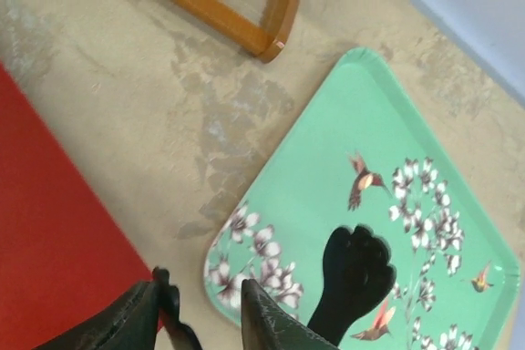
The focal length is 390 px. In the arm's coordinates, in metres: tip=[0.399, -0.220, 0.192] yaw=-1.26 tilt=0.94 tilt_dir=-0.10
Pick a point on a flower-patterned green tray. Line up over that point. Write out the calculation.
Flower-patterned green tray: pixel (359, 169)
Where the gripper would land: (125, 261)
Error right in the picture ≈ 0.269 m
Error up in the picture ≈ 0.079 m
Picture right, in the arm's axes = (cos(yaw), sin(yaw)) = (cos(-1.26), sin(-1.26)) = (0.306, -0.952)
Picture up, in the arm's axes = (-sin(yaw), cos(yaw)) = (0.952, 0.306)
Move = error right × picture right + error up × picture up = 0.269 × (0.306, -0.952) + 0.079 × (0.952, 0.306) = (0.158, -0.232) m
Target = tip + move = (0.399, -0.220) + (0.158, -0.232) = (0.557, -0.452) m
Length of the move = √(0.158² + (-0.232)²) = 0.281 m
Lined up before the move (within 0.02 m)? 0.281 ≥ 0.02, so no
